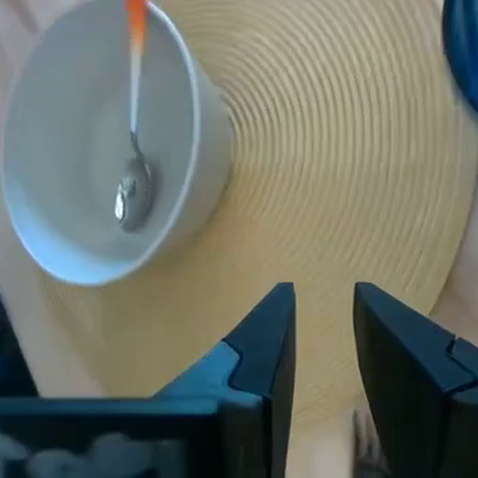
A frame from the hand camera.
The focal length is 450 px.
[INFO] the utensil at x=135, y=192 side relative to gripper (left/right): left
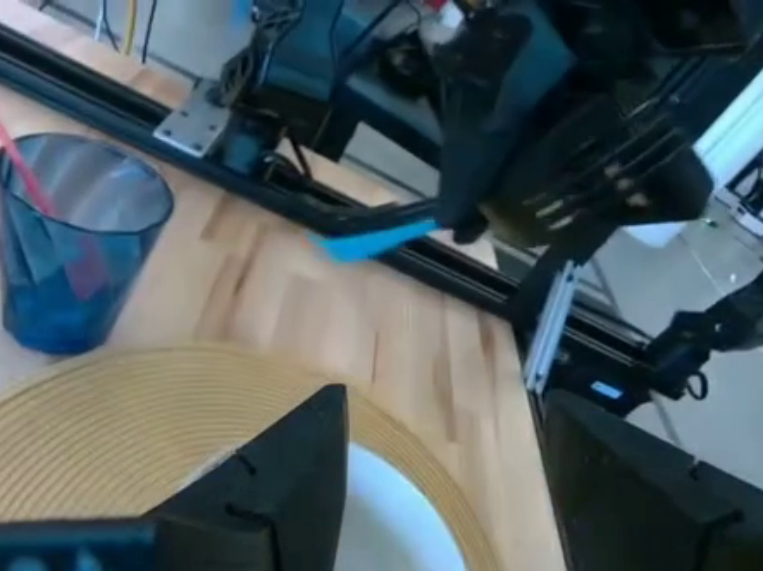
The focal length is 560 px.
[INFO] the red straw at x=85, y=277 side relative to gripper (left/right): left
